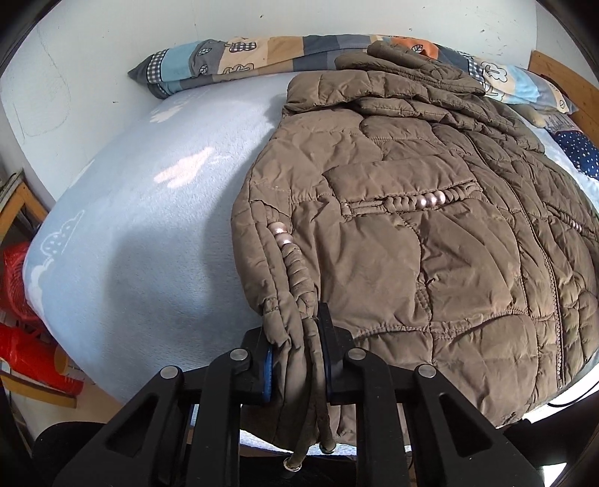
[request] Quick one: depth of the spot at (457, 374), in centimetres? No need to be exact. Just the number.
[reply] 9
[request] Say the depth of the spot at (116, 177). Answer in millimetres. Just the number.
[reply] 301
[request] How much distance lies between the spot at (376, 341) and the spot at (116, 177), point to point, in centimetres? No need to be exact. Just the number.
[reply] 45
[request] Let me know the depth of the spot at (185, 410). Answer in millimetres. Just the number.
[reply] 58
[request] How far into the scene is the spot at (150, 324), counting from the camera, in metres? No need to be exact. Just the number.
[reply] 0.15
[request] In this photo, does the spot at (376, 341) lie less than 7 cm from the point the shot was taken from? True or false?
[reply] false
